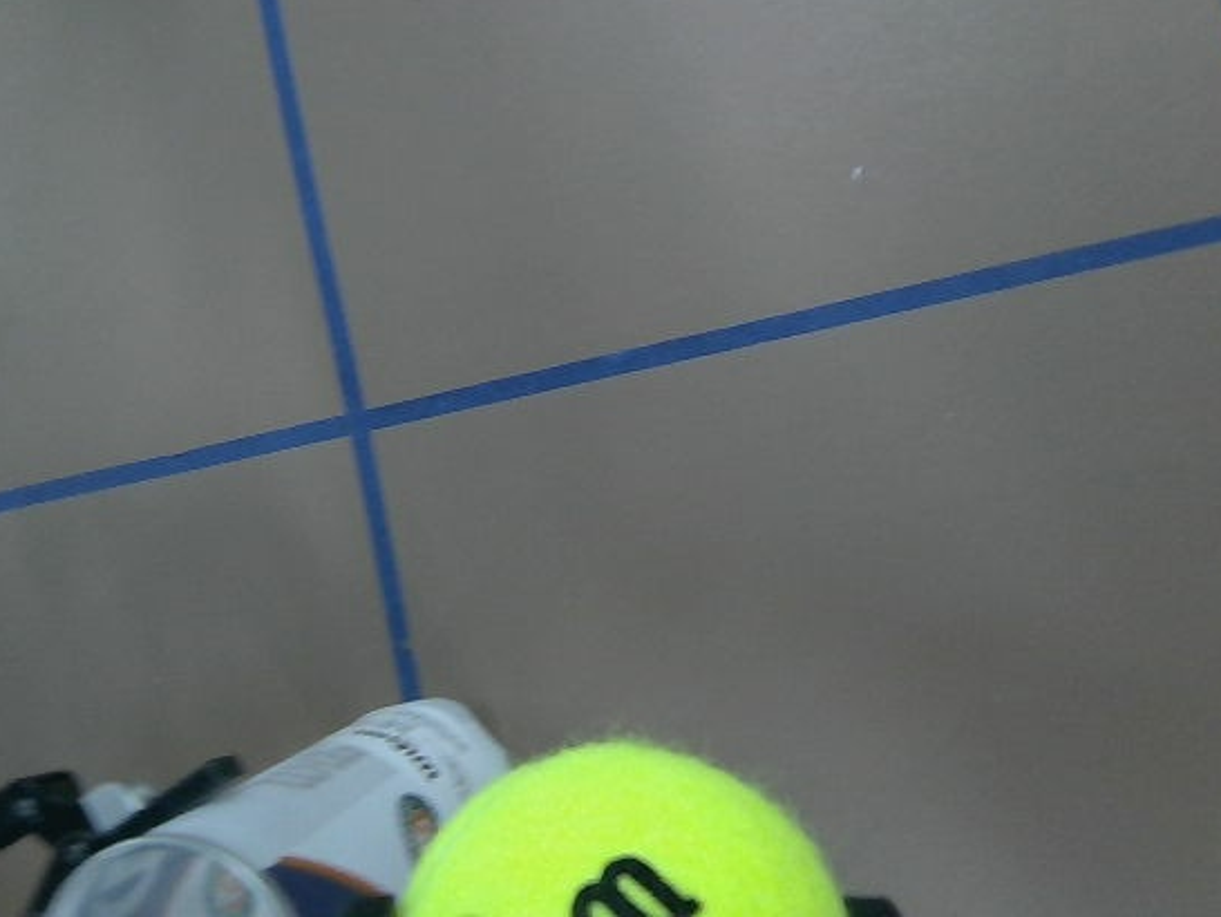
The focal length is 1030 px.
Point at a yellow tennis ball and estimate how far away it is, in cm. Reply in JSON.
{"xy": [604, 828], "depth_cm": 13.5}
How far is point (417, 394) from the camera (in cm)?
47.1
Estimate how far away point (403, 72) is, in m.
0.479
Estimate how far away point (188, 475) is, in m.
0.496
